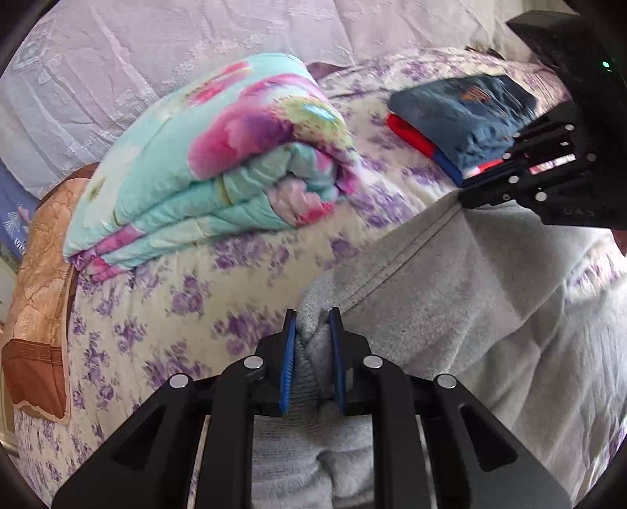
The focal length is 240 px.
> how far is it the spot at pixel (417, 227) to the purple-flowered bedspread located at (164, 314)
Round it.
0.24 metres
> Tell me how far into the scene the spot at pixel (266, 311) sits, measured from the camera. Round it.
0.20 metres
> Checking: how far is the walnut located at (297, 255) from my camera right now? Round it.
not in view
> Now determine: the spot at pixel (458, 296) or the spot at pixel (381, 76), which is farther from the camera?
the spot at pixel (381, 76)
> Where in the image can you see the grey sweatpants?
(471, 314)
